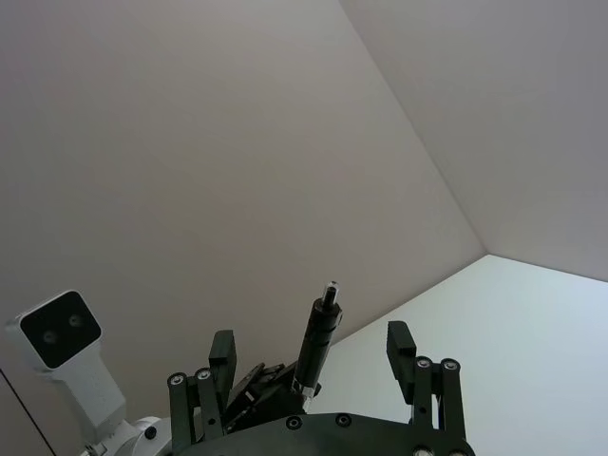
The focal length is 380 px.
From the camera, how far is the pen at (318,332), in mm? 148 mm or so.
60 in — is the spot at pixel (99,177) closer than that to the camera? Yes
